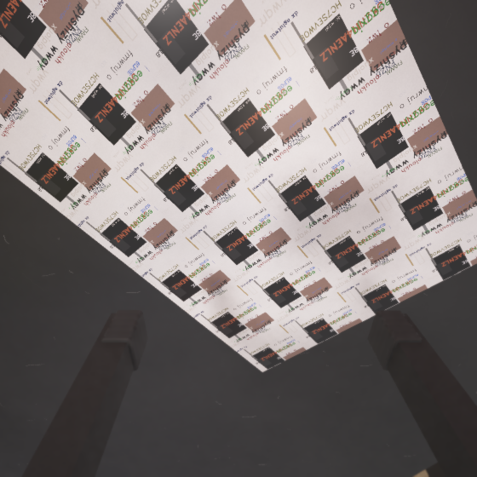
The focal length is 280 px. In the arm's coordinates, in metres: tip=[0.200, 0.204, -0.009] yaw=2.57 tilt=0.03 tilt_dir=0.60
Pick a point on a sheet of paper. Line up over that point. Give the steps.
Sheet of paper: at (240, 156)
Where the gripper would land: (250, 223)
Offset right in the picture ≈ -0.008 m
Offset up in the picture ≈ 0.044 m
Picture right, in the arm's axes = (cos(yaw), sin(yaw)) = (cos(2.57), sin(2.57)) = (-0.841, 0.541)
Picture up, in the arm's axes = (-sin(yaw), cos(yaw)) = (-0.541, -0.841)
Move = offset right × picture right + offset up × picture up = -0.008 × (-0.841, 0.541) + 0.044 × (-0.541, -0.841) = (-0.017, -0.041) m
Goal = tip + move = (0.200, 0.204) + (-0.017, -0.041) = (0.183, 0.163) m
Length of the move = √((-0.017)² + (-0.041)²) = 0.044 m
Already lined up (within 0.02 m)? 0.044 ≥ 0.02, so no
